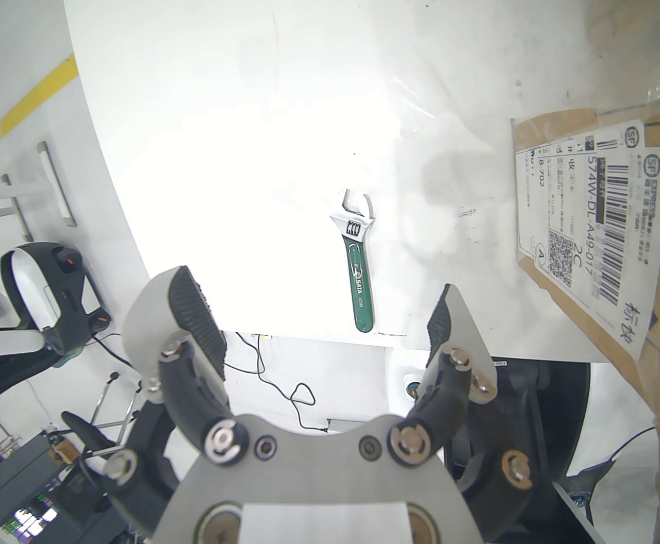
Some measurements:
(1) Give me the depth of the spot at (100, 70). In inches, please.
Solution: 10.7
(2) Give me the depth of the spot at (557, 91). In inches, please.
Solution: 6.1
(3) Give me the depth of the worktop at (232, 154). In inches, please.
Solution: 10.2
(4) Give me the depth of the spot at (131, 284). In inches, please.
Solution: 55.8
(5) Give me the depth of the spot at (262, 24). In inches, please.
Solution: 7.9
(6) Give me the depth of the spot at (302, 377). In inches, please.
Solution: 47.6
